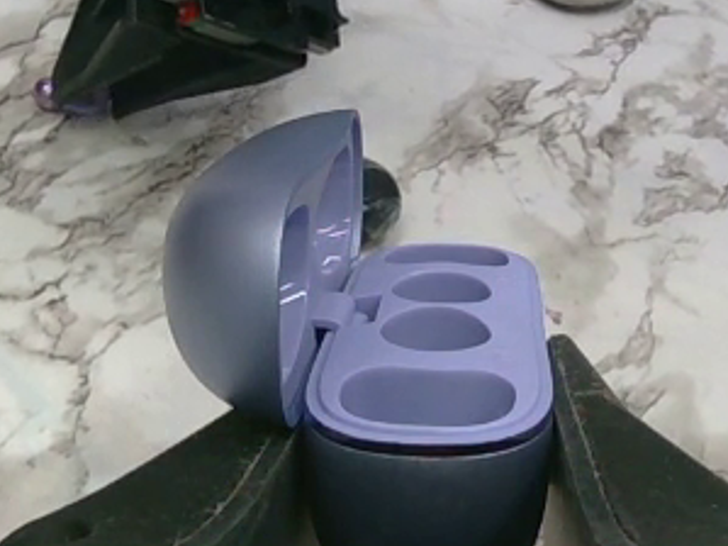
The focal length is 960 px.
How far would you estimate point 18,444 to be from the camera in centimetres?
30.8

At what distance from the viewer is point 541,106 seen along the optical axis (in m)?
0.477

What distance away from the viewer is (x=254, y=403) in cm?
9.8

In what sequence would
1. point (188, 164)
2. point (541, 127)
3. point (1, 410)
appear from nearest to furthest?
point (1, 410), point (188, 164), point (541, 127)

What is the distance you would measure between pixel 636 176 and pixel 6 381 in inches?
11.69

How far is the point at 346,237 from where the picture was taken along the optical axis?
13.4cm

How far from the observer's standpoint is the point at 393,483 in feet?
0.312

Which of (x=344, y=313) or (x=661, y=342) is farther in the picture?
(x=661, y=342)

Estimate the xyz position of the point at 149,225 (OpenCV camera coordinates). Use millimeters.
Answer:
(-80, -18, 372)

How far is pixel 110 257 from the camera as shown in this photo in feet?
1.179

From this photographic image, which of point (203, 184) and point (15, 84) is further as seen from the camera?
point (15, 84)

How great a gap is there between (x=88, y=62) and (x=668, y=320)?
25.6cm

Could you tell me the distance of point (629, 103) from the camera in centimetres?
49.8

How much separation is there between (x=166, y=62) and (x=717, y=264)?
0.261 meters

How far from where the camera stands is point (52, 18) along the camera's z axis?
0.428 meters

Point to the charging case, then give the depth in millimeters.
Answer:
[424,422], 103 millimeters

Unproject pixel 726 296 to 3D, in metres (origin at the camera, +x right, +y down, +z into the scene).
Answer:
(0.167, 0.011, 0.424)

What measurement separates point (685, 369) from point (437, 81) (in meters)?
0.185
